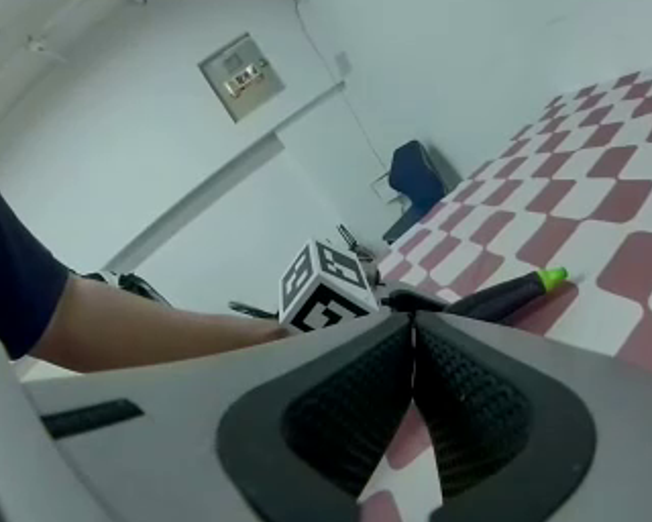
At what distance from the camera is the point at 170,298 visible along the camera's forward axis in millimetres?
2650

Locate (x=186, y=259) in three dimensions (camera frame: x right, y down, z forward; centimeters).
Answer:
(-111.7, 2.8, 256.0)

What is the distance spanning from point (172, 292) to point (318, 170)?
1.570 meters

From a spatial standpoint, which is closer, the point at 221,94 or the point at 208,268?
the point at 221,94

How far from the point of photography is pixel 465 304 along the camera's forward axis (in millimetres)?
322

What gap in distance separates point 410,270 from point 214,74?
2313 mm

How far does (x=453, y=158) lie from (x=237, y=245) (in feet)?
5.812

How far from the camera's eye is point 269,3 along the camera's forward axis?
76.12 inches

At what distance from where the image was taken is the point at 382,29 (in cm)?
124.4

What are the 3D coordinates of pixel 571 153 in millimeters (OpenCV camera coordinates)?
(444, -173, 421)

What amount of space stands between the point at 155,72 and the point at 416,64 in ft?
6.719

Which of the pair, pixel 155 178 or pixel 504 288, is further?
pixel 155 178

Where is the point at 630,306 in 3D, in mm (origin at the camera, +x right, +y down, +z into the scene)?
(256, 63, 196)

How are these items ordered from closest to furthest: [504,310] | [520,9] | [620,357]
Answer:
1. [620,357]
2. [504,310]
3. [520,9]

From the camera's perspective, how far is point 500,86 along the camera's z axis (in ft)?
2.833

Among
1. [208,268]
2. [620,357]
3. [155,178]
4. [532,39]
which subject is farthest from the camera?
[208,268]

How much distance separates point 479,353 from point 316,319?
0.684 feet

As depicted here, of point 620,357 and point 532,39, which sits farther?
point 532,39

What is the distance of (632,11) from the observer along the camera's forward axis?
0.282 m

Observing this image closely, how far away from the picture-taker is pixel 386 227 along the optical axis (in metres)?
2.525

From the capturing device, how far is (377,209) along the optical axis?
8.140 ft

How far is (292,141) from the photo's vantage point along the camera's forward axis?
2.305 metres

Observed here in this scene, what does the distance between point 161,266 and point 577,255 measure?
279.4 cm
